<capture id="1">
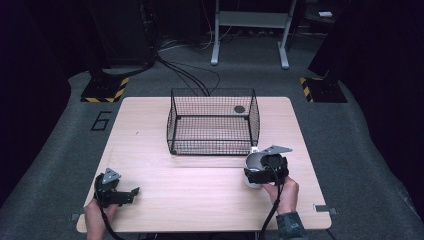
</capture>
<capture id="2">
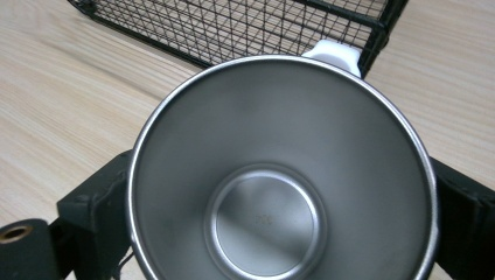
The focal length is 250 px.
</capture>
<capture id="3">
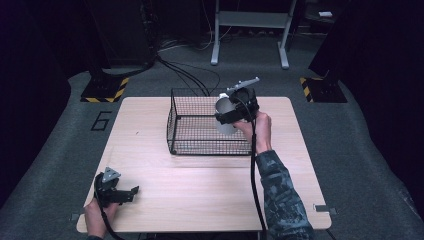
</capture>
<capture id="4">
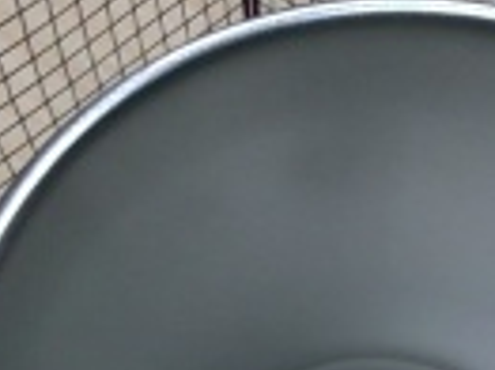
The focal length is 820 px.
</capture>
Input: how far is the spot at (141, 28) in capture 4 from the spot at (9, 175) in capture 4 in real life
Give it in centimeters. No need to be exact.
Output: The vector from the spot at (9, 175) in capture 4 to the spot at (141, 28) in capture 4 has a length of 11 centimeters.
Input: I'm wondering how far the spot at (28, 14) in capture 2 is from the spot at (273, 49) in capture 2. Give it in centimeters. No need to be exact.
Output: A straight line from the spot at (273, 49) in capture 2 to the spot at (28, 14) in capture 2 would be 30 centimeters long.
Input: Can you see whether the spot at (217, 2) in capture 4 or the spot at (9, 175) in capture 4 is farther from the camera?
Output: Looking at the spot at (217, 2) in capture 4 and the spot at (9, 175) in capture 4, the one further back is the spot at (217, 2) in capture 4.
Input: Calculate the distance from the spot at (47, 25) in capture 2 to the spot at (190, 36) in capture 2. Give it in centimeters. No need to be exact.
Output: The distance of the spot at (47, 25) in capture 2 from the spot at (190, 36) in capture 2 is about 17 centimeters.
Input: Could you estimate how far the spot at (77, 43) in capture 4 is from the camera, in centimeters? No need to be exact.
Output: The z-distance from the camera to the spot at (77, 43) in capture 4 is 45 centimeters.
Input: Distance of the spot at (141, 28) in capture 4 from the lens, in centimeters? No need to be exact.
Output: Measured from the camera, the spot at (141, 28) in capture 4 is 45 centimeters away.
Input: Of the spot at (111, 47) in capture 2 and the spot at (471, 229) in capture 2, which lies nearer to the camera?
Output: The spot at (111, 47) in capture 2 and the spot at (471, 229) in capture 2 differ in depth, and the closer of them is the spot at (471, 229) in capture 2.
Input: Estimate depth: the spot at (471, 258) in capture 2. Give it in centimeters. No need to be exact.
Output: From where the picture was taken, the spot at (471, 258) in capture 2 is about 6 centimeters away.
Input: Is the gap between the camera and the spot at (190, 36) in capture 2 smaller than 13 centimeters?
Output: No.
